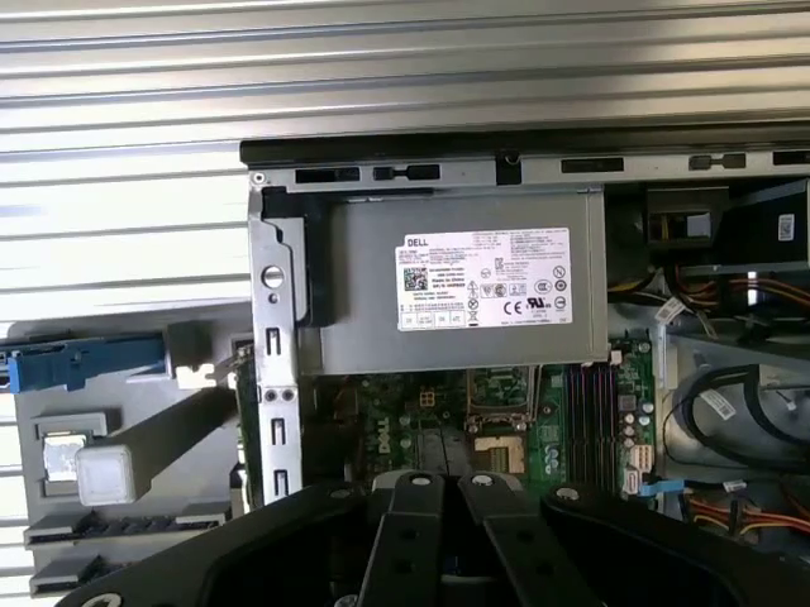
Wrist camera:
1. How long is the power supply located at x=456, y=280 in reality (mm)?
122
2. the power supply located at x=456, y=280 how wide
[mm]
78
